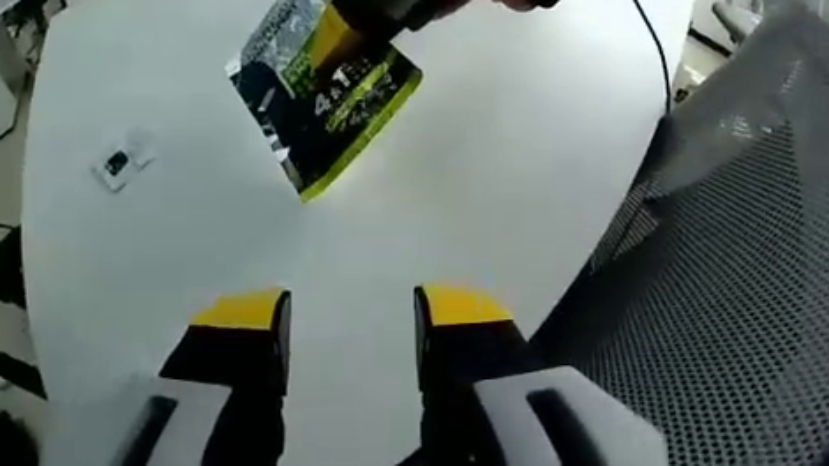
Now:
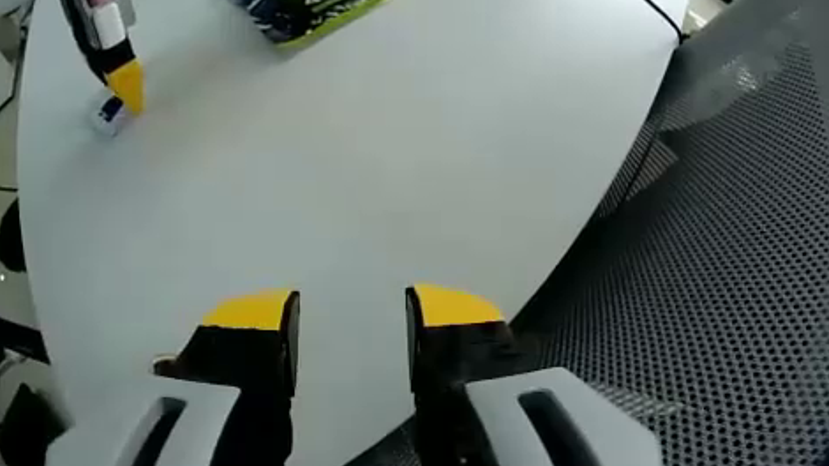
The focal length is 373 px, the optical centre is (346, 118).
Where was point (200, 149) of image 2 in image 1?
[203, 209]
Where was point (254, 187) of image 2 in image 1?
[255, 249]
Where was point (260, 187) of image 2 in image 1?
[260, 250]
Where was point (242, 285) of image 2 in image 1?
hidden
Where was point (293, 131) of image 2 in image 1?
[294, 198]
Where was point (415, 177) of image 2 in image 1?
[408, 246]
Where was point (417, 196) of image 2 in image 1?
[409, 264]
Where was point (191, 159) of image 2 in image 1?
[194, 218]
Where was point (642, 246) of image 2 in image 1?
[626, 306]
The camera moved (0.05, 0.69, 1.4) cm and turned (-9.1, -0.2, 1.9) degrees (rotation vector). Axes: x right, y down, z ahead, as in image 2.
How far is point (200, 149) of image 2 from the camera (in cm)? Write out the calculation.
In image 1: (203, 209)
Lens distortion: too large to triangulate
Depth by eye ≈ 23.8 cm
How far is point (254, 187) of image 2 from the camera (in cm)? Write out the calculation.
In image 1: (255, 249)
Lens distortion: too large to triangulate
Depth by eye ≈ 21.2 cm
